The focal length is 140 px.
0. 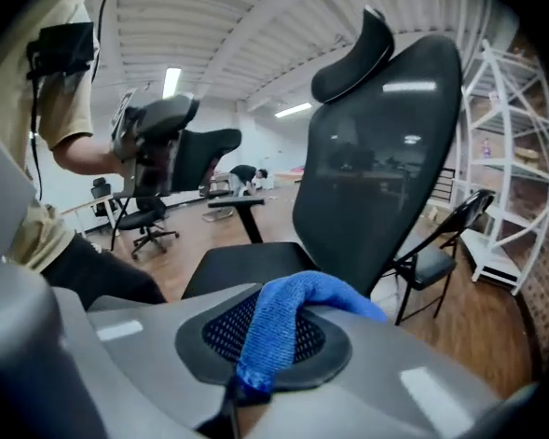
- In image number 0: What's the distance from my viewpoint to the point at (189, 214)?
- Close to 2.51 meters.
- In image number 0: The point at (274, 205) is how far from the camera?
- About 2.80 meters from the camera.
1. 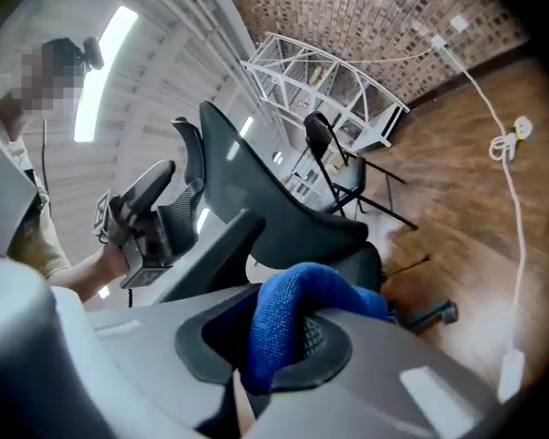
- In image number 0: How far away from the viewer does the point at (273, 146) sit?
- Somewhere near 4.58 meters.
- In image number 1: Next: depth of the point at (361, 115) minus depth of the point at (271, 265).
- Roughly 1.19 meters farther from the camera.
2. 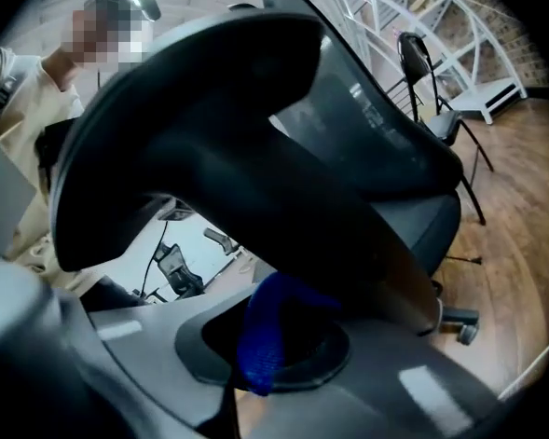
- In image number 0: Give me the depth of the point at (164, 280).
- I'd say 0.94 meters.
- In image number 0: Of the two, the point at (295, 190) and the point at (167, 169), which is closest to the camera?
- The point at (167, 169) is nearer the lens.
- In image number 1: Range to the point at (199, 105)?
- I'd say 1.98 meters.
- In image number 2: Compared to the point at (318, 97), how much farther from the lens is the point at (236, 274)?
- Just about 2.17 meters.
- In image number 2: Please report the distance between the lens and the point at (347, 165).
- 0.35 meters, roughly.
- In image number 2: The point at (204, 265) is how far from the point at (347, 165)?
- My estimate is 3.90 meters.
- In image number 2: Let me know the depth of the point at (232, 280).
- The point at (232, 280) sits about 2.29 meters away.
